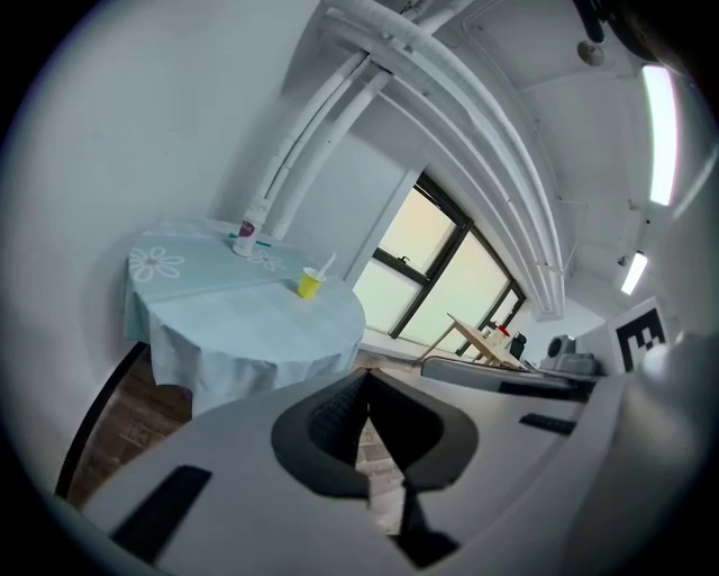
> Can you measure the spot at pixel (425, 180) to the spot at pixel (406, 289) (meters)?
1.15 m
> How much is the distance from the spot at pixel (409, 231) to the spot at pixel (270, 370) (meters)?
1.69 m
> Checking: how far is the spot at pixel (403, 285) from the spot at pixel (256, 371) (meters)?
1.75 m
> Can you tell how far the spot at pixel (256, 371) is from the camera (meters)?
0.25 m
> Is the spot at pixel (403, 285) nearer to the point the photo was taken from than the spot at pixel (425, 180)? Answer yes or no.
no
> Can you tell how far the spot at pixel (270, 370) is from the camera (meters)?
0.25 m
